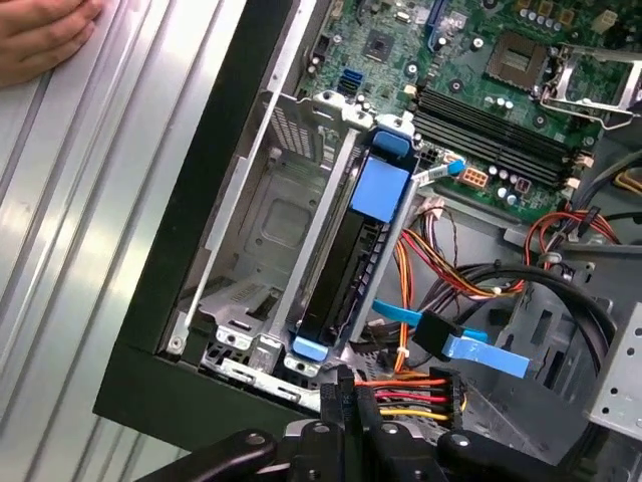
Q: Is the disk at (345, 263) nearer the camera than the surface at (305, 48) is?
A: yes
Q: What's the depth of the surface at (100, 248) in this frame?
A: 0.351 m
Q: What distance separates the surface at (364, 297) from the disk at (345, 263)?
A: 0.021 m
